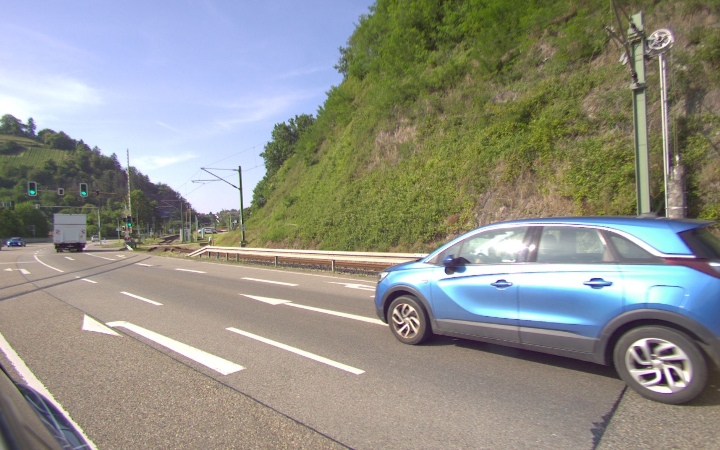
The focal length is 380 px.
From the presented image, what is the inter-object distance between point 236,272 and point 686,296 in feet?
50.3

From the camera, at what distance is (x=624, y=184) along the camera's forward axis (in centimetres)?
1307

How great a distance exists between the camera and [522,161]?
1657cm

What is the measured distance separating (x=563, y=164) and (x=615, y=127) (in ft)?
7.10

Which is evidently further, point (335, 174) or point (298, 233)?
point (335, 174)

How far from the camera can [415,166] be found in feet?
74.6

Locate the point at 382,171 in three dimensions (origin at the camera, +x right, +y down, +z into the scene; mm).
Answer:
(1534, -3613, 26666)

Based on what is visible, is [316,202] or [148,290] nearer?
[148,290]

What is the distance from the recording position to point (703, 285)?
301cm

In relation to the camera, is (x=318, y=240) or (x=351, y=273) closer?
(x=351, y=273)

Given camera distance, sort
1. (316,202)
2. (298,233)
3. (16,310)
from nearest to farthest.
(16,310) → (298,233) → (316,202)

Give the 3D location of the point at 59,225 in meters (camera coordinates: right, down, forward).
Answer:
(-28.22, 0.08, 35.21)

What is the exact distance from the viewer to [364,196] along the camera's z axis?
25141mm

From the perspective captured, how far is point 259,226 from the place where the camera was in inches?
1892

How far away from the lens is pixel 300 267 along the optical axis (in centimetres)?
1796

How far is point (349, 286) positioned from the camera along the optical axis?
1071 cm

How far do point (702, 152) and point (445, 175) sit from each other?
10.4m

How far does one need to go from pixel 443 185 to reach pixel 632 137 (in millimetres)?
8456

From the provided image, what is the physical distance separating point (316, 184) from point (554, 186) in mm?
25654

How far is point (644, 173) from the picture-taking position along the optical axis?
1187 cm

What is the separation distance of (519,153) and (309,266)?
10.7 metres

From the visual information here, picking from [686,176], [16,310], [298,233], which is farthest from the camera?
[298,233]

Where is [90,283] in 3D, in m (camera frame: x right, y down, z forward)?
(-9.36, 1.98, 13.04)
